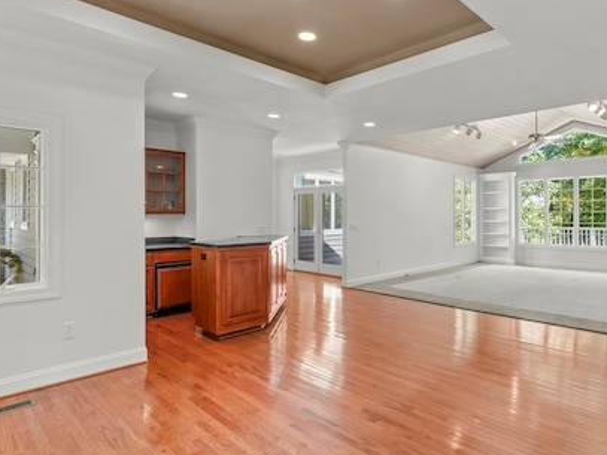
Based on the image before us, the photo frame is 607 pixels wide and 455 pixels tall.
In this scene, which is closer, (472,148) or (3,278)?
(3,278)

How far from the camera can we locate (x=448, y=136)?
7.94 metres

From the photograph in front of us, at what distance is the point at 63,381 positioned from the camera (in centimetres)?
349

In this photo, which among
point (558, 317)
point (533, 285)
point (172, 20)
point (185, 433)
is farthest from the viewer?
point (533, 285)

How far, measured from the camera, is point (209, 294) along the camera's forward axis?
14.9 ft

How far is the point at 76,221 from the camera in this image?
11.7 feet

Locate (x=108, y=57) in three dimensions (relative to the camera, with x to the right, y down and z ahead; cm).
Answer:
(-157, -140, 355)

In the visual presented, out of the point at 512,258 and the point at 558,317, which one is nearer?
the point at 558,317

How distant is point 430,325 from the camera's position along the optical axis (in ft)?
15.5

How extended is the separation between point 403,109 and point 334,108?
0.88 meters

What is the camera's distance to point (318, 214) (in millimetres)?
9155

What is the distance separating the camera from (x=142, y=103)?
3.88 m

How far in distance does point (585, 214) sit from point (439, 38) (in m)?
7.82

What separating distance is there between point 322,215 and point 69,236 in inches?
237

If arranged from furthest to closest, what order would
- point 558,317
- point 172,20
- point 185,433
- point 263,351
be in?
point 558,317 → point 263,351 → point 172,20 → point 185,433

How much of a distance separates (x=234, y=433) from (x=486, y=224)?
32.4 ft

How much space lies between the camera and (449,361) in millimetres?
3528

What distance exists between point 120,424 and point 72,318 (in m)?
1.19

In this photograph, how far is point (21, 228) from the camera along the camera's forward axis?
346 centimetres

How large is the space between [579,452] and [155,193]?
18.7 feet

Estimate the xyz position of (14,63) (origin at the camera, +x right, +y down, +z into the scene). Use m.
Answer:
(-2.11, -1.23, 3.31)

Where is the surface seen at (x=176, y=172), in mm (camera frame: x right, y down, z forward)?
(-1800, -820, 6226)
